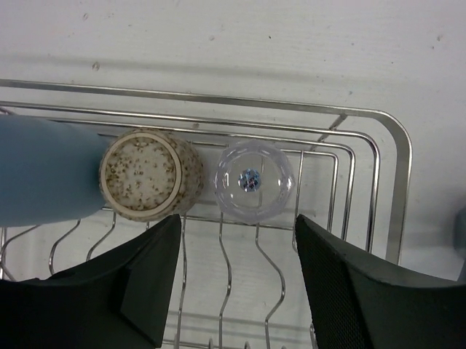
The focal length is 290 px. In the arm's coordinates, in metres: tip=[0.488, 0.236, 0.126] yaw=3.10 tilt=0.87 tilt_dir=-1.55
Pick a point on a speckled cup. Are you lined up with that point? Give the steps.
Speckled cup: pixel (151, 169)
Going straight down, the gripper lands at: (238, 209)
Error right in the picture ≈ -0.063 m
Error up in the picture ≈ 0.024 m
Picture right, in the arm's axes = (cos(yaw), sin(yaw)) = (cos(3.10), sin(3.10)) = (-0.999, 0.042)
Picture up, in the arm's axes = (-sin(yaw), cos(yaw)) = (-0.042, -0.999)
Move = error right × picture right + error up × picture up = -0.063 × (-0.999, 0.042) + 0.024 × (-0.042, -0.999) = (0.062, -0.027) m
Goal = tip + move = (0.488, 0.236) + (0.062, -0.027) = (0.550, 0.209) m
Distance to move = √(0.062² + (-0.027)²) = 0.068 m
Lined up (within 0.02 m)? 0.068 ≥ 0.02, so no
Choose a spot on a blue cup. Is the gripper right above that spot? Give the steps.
Blue cup: pixel (51, 159)
Going straight down, the gripper lands at: (238, 209)
Error right in the picture ≈ -0.109 m
Error up in the picture ≈ 0.029 m
Picture right, in the arm's axes = (cos(yaw), sin(yaw)) = (cos(3.10), sin(3.10)) = (-0.999, 0.042)
Picture up, in the arm's axes = (-sin(yaw), cos(yaw)) = (-0.042, -0.999)
Move = error right × picture right + error up × picture up = -0.109 × (-0.999, 0.042) + 0.029 × (-0.042, -0.999) = (0.108, -0.034) m
Goal = tip + move = (0.488, 0.236) + (0.108, -0.034) = (0.596, 0.202) m
Distance to move = √(0.108² + (-0.034)²) = 0.113 m
Lined up (within 0.02 m)? 0.113 ≥ 0.02, so no
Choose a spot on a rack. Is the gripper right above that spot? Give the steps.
Rack: pixel (293, 138)
Going straight down, the gripper lands at: (238, 209)
Error right in the picture ≈ 0.042 m
Error up in the picture ≈ 0.052 m
Picture right, in the arm's axes = (cos(yaw), sin(yaw)) = (cos(3.10), sin(3.10)) = (-0.999, 0.042)
Picture up, in the arm's axes = (-sin(yaw), cos(yaw)) = (-0.042, -0.999)
Move = error right × picture right + error up × picture up = 0.042 × (-0.999, 0.042) + 0.052 × (-0.042, -0.999) = (-0.044, -0.050) m
Goal = tip + move = (0.488, 0.236) + (-0.044, -0.050) = (0.444, 0.186) m
Distance to move = √((-0.044)² + (-0.050)²) = 0.067 m
Lined up (within 0.02 m)? 0.067 ≥ 0.02, so no
